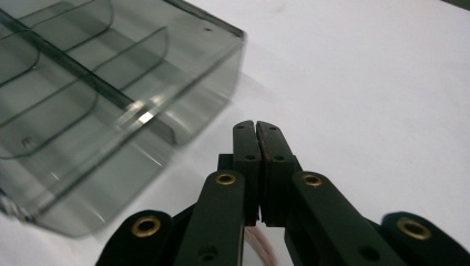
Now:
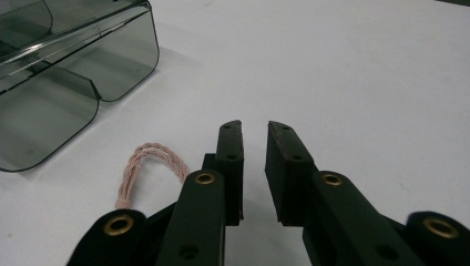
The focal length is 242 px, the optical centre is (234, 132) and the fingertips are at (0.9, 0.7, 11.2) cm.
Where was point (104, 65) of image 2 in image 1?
[192, 100]
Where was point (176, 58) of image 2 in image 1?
[250, 85]
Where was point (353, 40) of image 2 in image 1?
[446, 85]
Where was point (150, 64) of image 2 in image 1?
[225, 96]
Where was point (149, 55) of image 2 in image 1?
[227, 84]
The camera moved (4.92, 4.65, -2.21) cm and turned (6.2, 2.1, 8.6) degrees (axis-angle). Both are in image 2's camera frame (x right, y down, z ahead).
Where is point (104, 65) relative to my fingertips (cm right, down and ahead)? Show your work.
Same point in image 1: (192, 100)
Lens distortion: small
Corrected for the turn = (192, 100) rotated by (-6.2, -2.1, -8.6) degrees = (181, 133)
Shift in x = 181 - 104 = 77 px
Pixels from centre = 181 - 234 = -53 px
Depth = (focal length × move right - pixels from centre × move ahead) / shift = (242 × 4.92 - (-53) × (-2.21)) / 77 = (1190.64 - 117.13) / 77 = 1073.51 / 77 = 13.9 cm
Right of the camera = (x - centre x) × depth / focal length = (104 - 234) × 13.9 / 242 = -7.5 cm
Down from the camera = (y - centre y) × depth / focal length = (65 - 132) × 13.9 / 242 = -3.8 cm
From the fingertips = (right, down, depth) - fingertips = (-7.5, -3.8, 13.9) - (0.9, 0.7, 11.2) = (-8.4, -4.5, 2.7) cm
Between the fingers? no
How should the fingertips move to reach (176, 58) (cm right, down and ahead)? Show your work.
Same point in image 1: (250, 85)
Lens distortion: small
Corrected for the turn = (250, 85) rotated by (-6.2, -2.1, -8.6) degrees = (236, 111)
Shift in x = 236 - 176 = 60 px
Pixels from centre = 236 - 234 = 2 px
Depth = (focal length × move right - pixels from centre × move ahead) / shift = (242 × 4.92 - 2 × (-2.21)) / 60 = (1190.64 - (-4.42)) / 60 = 1195.06 / 60 = 19.9 cm
Right of the camera = (x - centre x) × depth / focal length = (176 - 234) × 19.9 / 242 = -4.8 cm
Down from the camera = (y - centre y) × depth / focal length = (58 - 132) × 19.9 / 242 = -6.1 cm
From the fingertips = (right, down, depth) - fingertips = (-4.8, -6.1, 19.9) - (0.9, 0.7, 11.2) = (-5.7, -6.8, 8.7) cm
Between the fingers? no
